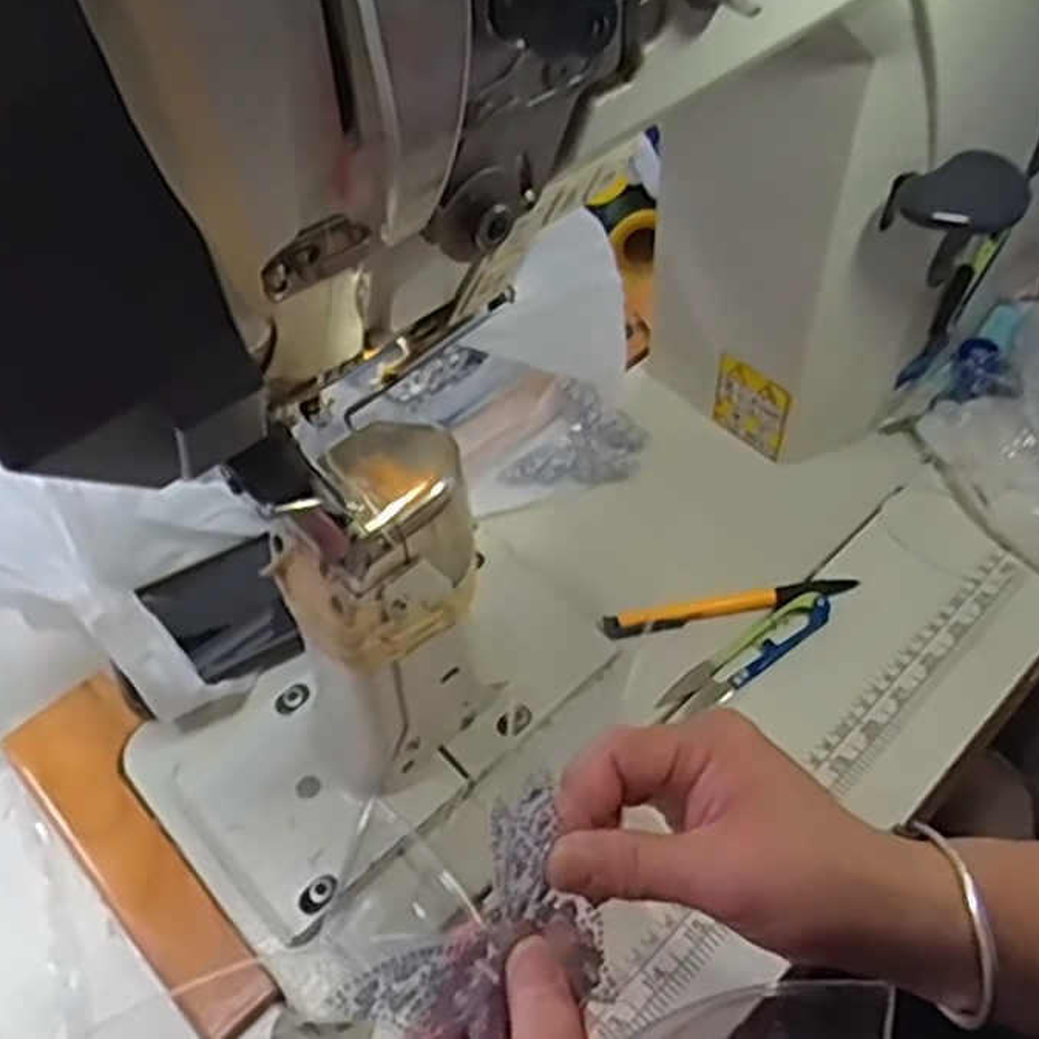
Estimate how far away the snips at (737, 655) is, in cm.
52.6
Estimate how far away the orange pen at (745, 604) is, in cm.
54.0
